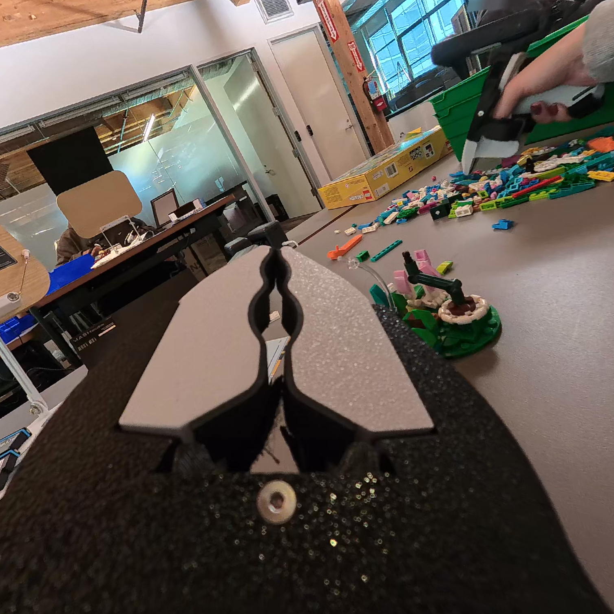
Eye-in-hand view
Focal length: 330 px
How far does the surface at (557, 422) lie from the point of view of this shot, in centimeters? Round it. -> 16
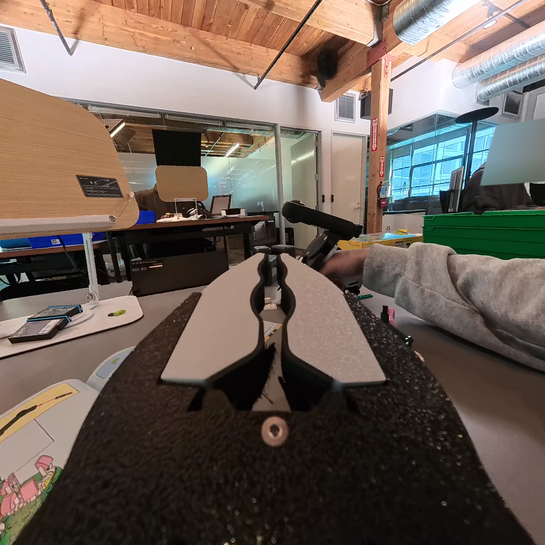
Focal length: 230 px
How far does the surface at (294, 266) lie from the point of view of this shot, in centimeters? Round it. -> 11
